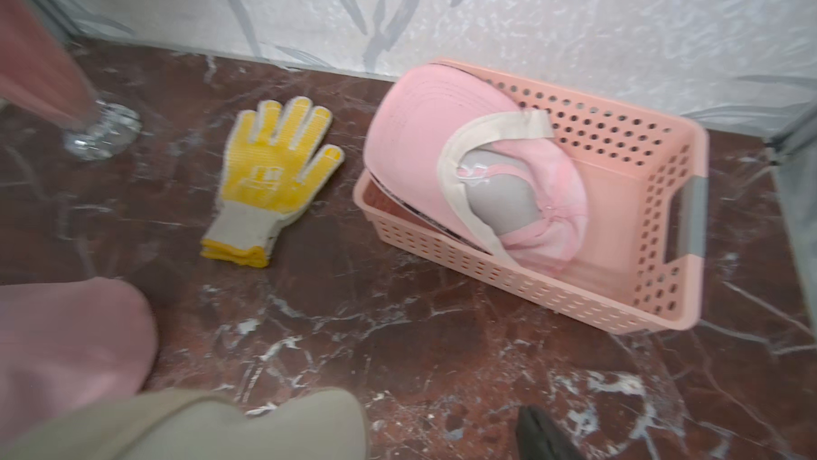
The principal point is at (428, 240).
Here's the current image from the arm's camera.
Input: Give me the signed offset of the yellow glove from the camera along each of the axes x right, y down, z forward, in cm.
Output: [-19.2, -6.7, 37.9]
